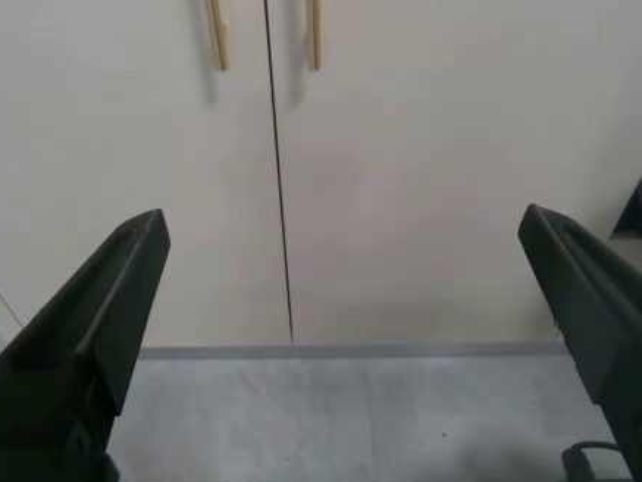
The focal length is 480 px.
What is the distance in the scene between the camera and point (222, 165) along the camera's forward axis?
49.4cm

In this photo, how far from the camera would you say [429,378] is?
802mm

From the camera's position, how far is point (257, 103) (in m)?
0.449

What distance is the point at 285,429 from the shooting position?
736 mm

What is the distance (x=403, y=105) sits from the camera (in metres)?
0.456

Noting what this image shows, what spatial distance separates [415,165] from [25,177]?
0.414m

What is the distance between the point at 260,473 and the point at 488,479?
0.332 m

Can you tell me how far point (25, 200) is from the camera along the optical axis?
518 mm

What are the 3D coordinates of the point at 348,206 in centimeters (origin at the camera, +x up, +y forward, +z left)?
(3.9, 53.9, -3.1)

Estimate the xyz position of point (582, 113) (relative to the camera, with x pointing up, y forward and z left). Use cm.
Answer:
(12.6, 47.1, -25.7)

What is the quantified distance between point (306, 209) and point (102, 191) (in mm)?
224

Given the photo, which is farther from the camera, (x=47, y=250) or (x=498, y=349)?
(x=498, y=349)

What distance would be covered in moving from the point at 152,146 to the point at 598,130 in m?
0.453

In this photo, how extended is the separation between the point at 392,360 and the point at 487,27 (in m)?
0.573

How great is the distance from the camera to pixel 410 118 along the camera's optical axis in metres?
0.466

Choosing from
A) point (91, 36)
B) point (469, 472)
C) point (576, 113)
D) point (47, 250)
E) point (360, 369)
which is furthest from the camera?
point (360, 369)

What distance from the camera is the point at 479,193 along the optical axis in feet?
1.753

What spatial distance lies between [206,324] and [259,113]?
343mm

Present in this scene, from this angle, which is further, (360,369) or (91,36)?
(360,369)

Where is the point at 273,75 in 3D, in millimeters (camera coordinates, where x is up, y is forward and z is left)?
(150, 431, 43)

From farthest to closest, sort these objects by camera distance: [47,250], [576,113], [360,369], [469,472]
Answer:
[360,369]
[469,472]
[47,250]
[576,113]

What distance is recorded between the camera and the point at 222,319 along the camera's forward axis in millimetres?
670

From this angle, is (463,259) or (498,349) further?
(498,349)
